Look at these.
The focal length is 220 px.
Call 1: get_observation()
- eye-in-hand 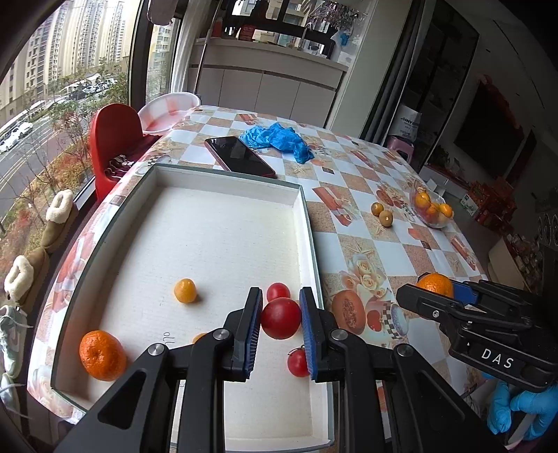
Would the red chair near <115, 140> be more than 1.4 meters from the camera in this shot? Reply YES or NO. NO
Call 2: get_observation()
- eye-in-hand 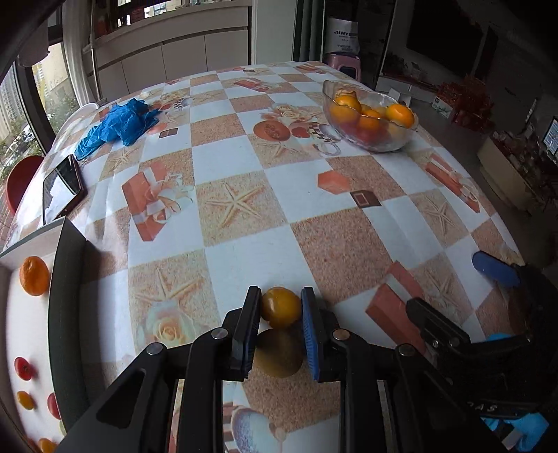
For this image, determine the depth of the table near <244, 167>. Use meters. 0.191 meters
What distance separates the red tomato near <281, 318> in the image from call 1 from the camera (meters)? 0.104 meters
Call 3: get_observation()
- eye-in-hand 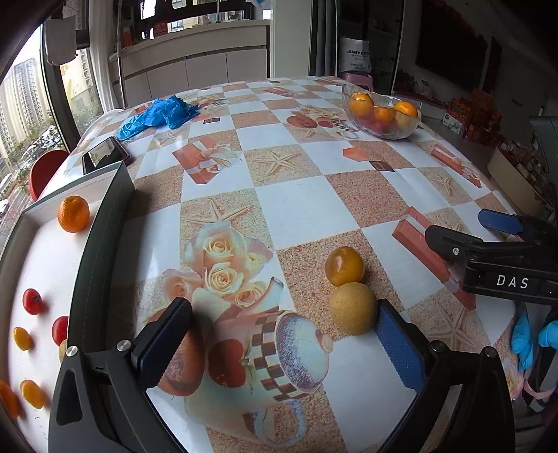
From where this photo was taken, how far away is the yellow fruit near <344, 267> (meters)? 0.111 meters
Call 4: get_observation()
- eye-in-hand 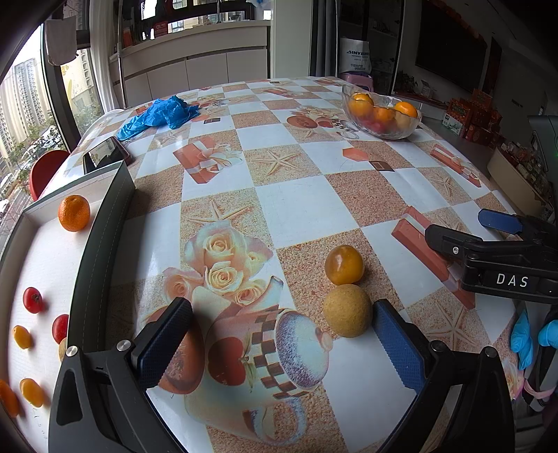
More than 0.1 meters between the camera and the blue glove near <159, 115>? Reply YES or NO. YES
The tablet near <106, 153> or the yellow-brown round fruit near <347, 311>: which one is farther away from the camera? the tablet
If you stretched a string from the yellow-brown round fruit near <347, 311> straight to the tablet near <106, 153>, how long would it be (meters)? 0.365 meters
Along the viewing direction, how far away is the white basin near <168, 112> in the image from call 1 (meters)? 1.040 meters
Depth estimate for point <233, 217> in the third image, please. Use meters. 0.155 meters
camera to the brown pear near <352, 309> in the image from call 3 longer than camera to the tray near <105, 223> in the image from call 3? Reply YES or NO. NO
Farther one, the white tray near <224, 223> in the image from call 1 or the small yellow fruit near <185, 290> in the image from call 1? the white tray
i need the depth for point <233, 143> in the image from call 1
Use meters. 0.390 meters
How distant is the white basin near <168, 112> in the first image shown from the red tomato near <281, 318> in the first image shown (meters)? 1.441 meters
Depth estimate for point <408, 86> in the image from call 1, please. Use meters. 1.388 meters
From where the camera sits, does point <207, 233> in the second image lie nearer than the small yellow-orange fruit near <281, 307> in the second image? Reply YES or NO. NO
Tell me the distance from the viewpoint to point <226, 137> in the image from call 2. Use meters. 0.219 meters
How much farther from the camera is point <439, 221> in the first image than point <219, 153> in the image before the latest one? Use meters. 0.152 meters
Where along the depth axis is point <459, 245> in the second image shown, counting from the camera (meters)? 0.160 meters
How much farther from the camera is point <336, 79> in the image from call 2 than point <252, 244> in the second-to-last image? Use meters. 0.223 meters
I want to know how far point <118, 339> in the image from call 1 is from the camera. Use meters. 0.126 meters
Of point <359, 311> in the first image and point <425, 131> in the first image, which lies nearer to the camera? point <359, 311> in the first image
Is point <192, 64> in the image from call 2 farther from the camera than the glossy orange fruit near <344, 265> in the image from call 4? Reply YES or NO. YES
